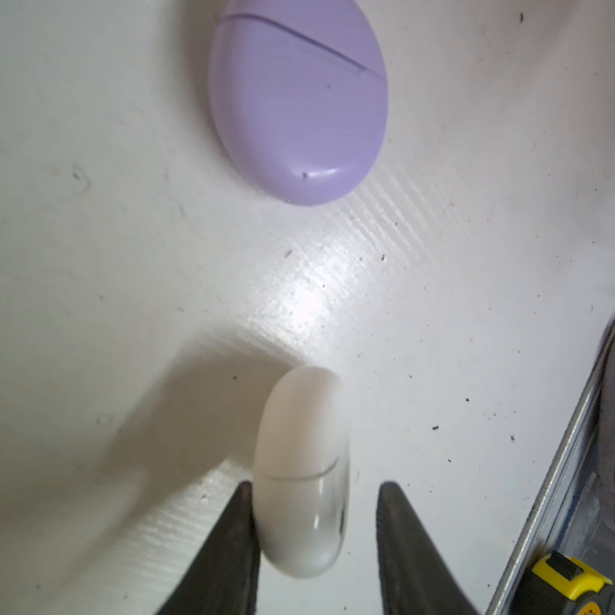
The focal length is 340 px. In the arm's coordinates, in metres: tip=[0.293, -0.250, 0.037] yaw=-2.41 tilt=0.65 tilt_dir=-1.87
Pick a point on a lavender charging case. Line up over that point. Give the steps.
Lavender charging case: at (297, 101)
Going straight down, the gripper lands at: (318, 504)
Offset right in the image ≈ -0.005 m
Offset up in the image ≈ 0.097 m
Image right, in the arm's axes = (cos(yaw), sin(yaw)) = (cos(-2.41), sin(-2.41)) = (-0.744, -0.668)
Image up, in the arm's axes = (-sin(yaw), cos(yaw)) = (0.668, -0.744)
Move = offset right × image right + offset up × image up = -0.005 × (-0.744, -0.668) + 0.097 × (0.668, -0.744) = (0.069, -0.069) m
Goal = tip + move = (0.293, -0.250) + (0.069, -0.069) = (0.362, -0.319) m
Length of the move = √(0.069² + (-0.069)²) = 0.098 m
Lined up before the move (within 0.02 m)? 0.098 ≥ 0.02, so no
